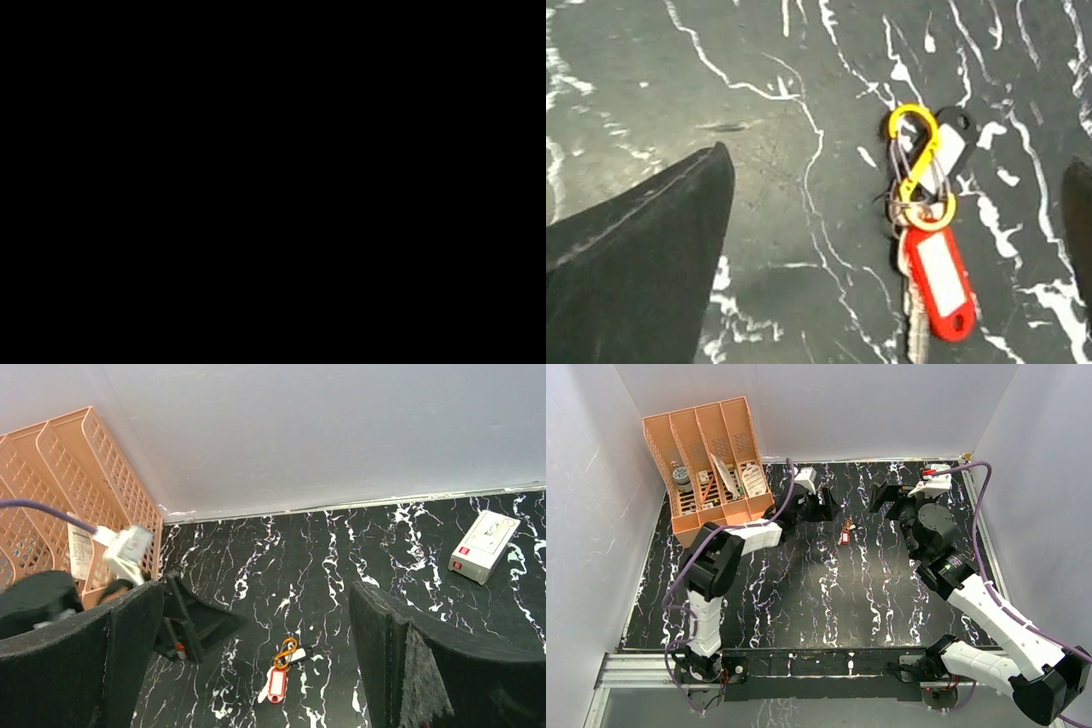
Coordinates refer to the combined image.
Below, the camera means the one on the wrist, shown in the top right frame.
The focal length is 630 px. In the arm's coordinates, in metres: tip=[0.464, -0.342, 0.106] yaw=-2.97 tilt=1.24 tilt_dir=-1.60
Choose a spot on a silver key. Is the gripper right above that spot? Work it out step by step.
Silver key: at (915, 323)
Where the gripper would land: (768, 208)
Gap right in the image ≈ 0.060 m
Gap up in the image ≈ -0.039 m
Image right, in the arm's axes = (cos(yaw), sin(yaw)) = (cos(-2.97), sin(-2.97)) = (-0.985, -0.171)
Image up, in the arm's axes = (-sin(yaw), cos(yaw)) = (0.171, -0.985)
Move = gap right × image right + gap up × image up = 0.060 × (-0.985, -0.171) + (-0.039) × (0.171, -0.985) = (-0.066, 0.028) m
Goal = tip + move = (0.464, -0.342) + (-0.066, 0.028) = (0.398, -0.314) m
Distance to move = √((-0.066)² + 0.028²) = 0.072 m
Lined up (within 0.02 m)? 0.072 ≥ 0.02, so no
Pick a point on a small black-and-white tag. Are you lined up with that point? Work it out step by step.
Small black-and-white tag: at (954, 148)
Where the gripper would land: (768, 208)
Gap right in the image ≈ 0.078 m
Gap up in the image ≈ 0.031 m
Image right, in the arm's axes = (cos(yaw), sin(yaw)) = (cos(-2.97), sin(-2.97)) = (-0.985, -0.171)
Image up, in the arm's axes = (-sin(yaw), cos(yaw)) = (0.171, -0.985)
Move = gap right × image right + gap up × image up = 0.078 × (-0.985, -0.171) + 0.031 × (0.171, -0.985) = (-0.072, -0.044) m
Goal = tip + move = (0.464, -0.342) + (-0.072, -0.044) = (0.392, -0.386) m
Distance to move = √((-0.072)² + (-0.044)²) = 0.084 m
Lined up (within 0.02 m)? 0.084 ≥ 0.02, so no
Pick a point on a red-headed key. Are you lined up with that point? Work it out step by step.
Red-headed key: at (941, 283)
Where the gripper would land: (768, 208)
Gap right in the image ≈ 0.070 m
Gap up in the image ≈ -0.024 m
Image right, in the arm's axes = (cos(yaw), sin(yaw)) = (cos(-2.97), sin(-2.97)) = (-0.985, -0.171)
Image up, in the arm's axes = (-sin(yaw), cos(yaw)) = (0.171, -0.985)
Move = gap right × image right + gap up × image up = 0.070 × (-0.985, -0.171) + (-0.024) × (0.171, -0.985) = (-0.073, 0.012) m
Goal = tip + move = (0.464, -0.342) + (-0.073, 0.012) = (0.391, -0.330) m
Distance to move = √((-0.073)² + 0.012²) = 0.074 m
Lined up (within 0.02 m)? 0.074 ≥ 0.02, so no
